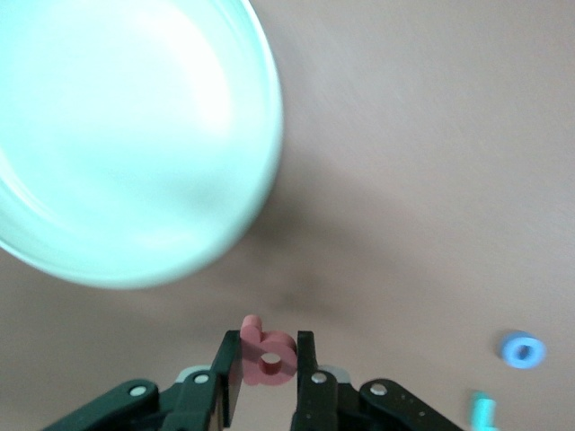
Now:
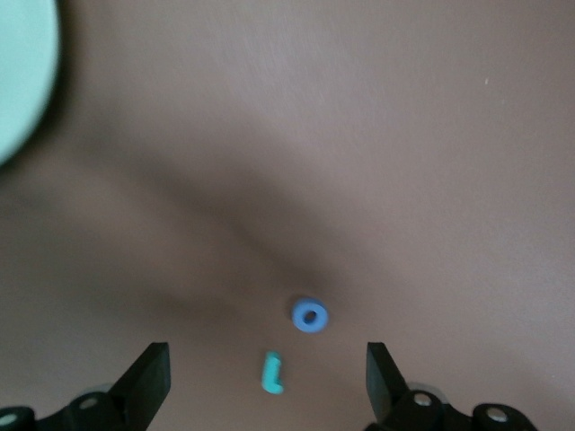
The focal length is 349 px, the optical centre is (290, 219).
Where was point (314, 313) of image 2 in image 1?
[527, 348]
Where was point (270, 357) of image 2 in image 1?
[479, 398]
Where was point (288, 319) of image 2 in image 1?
[497, 356]
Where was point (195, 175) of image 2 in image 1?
[394, 220]
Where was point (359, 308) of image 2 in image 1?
out of view
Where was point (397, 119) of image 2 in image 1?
out of view
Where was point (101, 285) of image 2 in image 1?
hidden
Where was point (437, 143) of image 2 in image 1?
out of view
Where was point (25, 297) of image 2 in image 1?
hidden
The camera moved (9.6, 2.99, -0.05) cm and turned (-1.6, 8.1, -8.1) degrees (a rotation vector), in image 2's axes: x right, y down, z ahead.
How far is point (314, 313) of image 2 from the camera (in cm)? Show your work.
Match in image 1: (527, 348)
Lens distortion: small
Without the rotation = (527, 348) rotated by (1.6, -8.1, 8.1) degrees = (442, 354)
Shift in x = 442 − 314 = 128 px
Pixels from centre = 442 − 290 = 152 px
Depth = (focal length × move right − pixels from centre × move ahead) ÷ shift = (349 × 9.6 − 152 × (-0.05)) ÷ 128 = (3350.4 − (-7.6)) ÷ 128 = 3358 ÷ 128 = 26.2 cm
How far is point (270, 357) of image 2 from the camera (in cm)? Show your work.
Match in image 1: (479, 398)
Lens distortion: small
Without the rotation = (479, 398) rotated by (1.6, -8.1, 8.1) degrees = (394, 396)
Shift in x = 394 − 270 = 124 px
Pixels from centre = 394 − 290 = 104 px
Depth = (focal length × move right − pixels from centre × move ahead) ÷ shift = (349 × 9.6 − 104 × (-0.05)) ÷ 124 = (3350.4 − (-5.2)) ÷ 124 = 3355.6 ÷ 124 = 27.1 cm
